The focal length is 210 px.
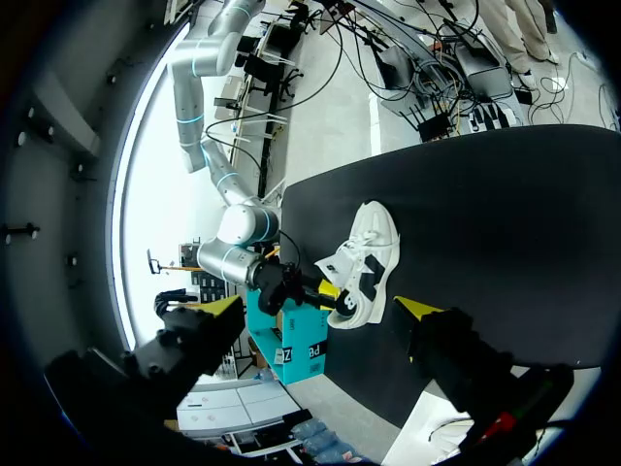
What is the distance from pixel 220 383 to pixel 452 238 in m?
3.668

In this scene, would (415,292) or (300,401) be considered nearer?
(415,292)

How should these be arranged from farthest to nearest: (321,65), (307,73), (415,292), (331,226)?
(307,73) > (321,65) > (331,226) > (415,292)

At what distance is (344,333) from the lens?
1.733ft

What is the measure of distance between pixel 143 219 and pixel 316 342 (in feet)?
10.539

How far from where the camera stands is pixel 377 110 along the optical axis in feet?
4.596

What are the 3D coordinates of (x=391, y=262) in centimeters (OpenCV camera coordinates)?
(15.2, 7.6, 40.0)

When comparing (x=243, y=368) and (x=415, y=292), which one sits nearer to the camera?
(x=415, y=292)

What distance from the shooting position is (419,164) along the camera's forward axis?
37.0 centimetres

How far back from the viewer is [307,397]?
208.1 cm

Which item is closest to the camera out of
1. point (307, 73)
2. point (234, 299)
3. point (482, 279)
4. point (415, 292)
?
point (234, 299)

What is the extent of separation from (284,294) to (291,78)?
11.547ft

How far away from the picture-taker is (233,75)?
300.0 cm

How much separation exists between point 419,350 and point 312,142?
7.873ft

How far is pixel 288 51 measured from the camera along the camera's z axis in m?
3.341

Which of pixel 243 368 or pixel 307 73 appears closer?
pixel 307 73

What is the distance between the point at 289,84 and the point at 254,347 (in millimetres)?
4668

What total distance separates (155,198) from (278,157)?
2111 mm

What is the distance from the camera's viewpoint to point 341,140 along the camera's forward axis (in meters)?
1.816

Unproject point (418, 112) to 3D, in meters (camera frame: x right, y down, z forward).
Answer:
(0.562, -0.636, 0.911)

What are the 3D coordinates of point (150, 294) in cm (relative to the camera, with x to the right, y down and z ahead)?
(-265.3, 109.0, 229.7)

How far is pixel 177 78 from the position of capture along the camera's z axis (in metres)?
0.334

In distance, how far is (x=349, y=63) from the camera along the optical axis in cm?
170.1
